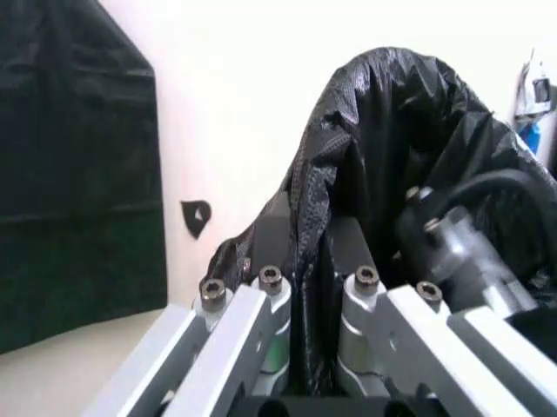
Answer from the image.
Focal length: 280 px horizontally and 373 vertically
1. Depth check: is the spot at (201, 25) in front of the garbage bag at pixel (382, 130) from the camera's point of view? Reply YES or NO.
NO
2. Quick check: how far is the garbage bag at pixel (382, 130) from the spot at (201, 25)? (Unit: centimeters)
32.5cm
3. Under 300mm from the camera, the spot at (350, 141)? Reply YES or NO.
YES
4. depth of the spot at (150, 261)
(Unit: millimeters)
377mm
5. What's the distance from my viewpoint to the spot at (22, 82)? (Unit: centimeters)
27.5cm
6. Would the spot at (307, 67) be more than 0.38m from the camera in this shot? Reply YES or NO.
YES
